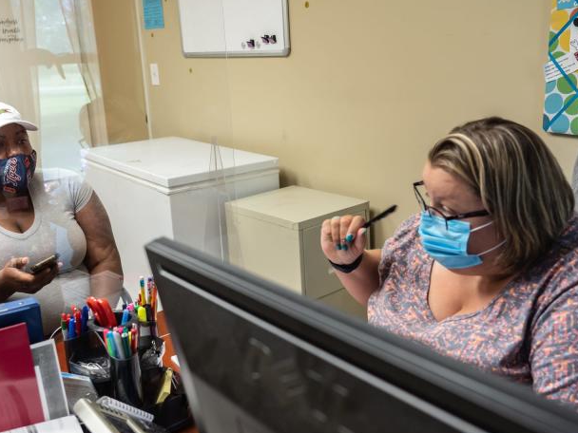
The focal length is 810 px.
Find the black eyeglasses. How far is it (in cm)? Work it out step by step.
Pixel: (437, 212)
Edge pixels: (413, 190), (487, 216)
Size in pixels = sqrt((487 - 413)^2 + (216 - 190)^2) = 78 px
Actual size: about 13.0 cm
Distance from the camera = focal length * actual size / size in pixels = 810 * 13.0 / 78 = 135.0 cm
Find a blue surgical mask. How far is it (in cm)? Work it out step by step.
Pixel: (450, 241)
Edge pixels: (418, 226), (481, 256)
Size in pixels = sqrt((481 - 418)^2 + (256 - 226)^2) = 70 px
Actual size: about 11.4 cm
Distance from the camera = focal length * actual size / size in pixels = 810 * 11.4 / 70 = 131.9 cm
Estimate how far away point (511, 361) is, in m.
1.26
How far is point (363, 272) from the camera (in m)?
1.64
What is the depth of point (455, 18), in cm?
222.3
